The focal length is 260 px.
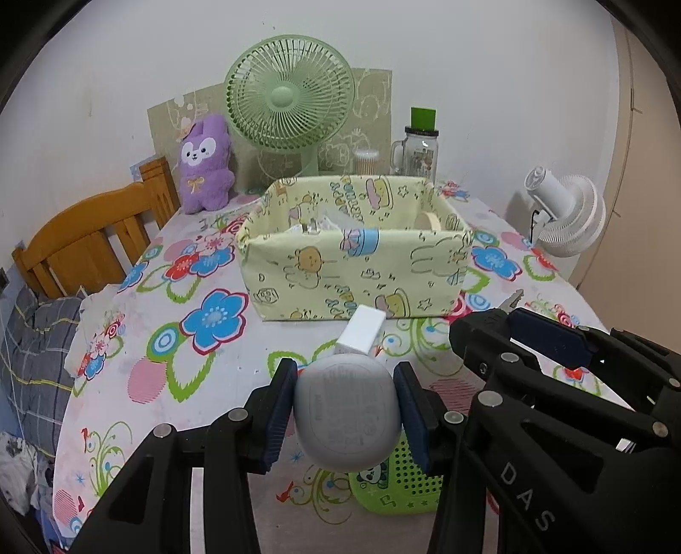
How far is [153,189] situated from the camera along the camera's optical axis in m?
0.484

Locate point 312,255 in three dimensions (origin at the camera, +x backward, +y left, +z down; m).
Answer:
(-0.197, 0.023, -0.033)

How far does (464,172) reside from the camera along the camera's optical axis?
0.638 meters

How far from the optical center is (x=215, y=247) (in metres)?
0.382

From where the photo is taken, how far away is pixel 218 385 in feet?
0.680

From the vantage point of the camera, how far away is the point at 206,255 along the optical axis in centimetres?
36.5

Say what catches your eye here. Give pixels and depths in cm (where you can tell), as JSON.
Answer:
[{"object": "wooden chair", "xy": [85, 243]}, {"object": "yellow cartoon fabric box", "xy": [357, 264], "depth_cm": 20.6}, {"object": "rounded grey-white case", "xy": [347, 411], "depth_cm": 9.6}, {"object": "green desk fan", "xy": [289, 96], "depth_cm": 29.8}, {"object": "white charger plug", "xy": [364, 335], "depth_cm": 20.0}, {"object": "purple plush", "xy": [204, 166], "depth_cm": 44.3}]

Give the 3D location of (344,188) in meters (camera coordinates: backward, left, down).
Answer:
(-0.308, -0.001, -0.136)

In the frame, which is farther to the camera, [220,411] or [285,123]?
[285,123]

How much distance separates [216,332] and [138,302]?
166 mm

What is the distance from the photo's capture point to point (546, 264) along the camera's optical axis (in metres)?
0.325

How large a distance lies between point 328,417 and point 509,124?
86.7 centimetres

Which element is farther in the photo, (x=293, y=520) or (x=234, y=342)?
(x=234, y=342)

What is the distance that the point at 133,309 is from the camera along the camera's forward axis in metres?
0.281

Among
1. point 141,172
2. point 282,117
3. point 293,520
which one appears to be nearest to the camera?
point 293,520

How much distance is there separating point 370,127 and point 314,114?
0.269 meters

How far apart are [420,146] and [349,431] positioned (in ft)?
1.750

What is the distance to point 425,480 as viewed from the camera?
0.139 m
